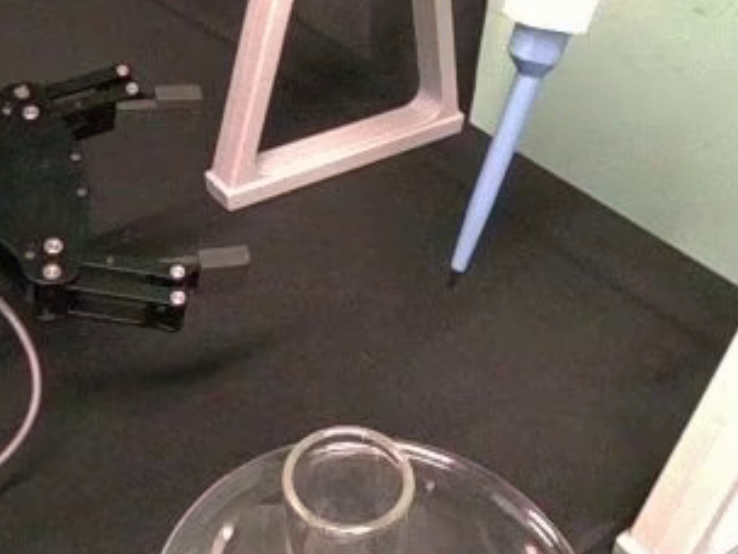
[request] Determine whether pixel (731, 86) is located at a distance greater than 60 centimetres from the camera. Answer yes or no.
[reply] yes
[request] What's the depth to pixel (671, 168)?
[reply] 86.0 centimetres
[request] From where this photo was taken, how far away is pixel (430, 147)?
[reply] 57.3 centimetres
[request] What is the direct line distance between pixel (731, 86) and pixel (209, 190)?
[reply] 47.2 centimetres
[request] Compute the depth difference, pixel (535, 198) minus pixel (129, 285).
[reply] 22.3 centimetres
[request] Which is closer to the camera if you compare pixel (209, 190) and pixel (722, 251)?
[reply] pixel (209, 190)
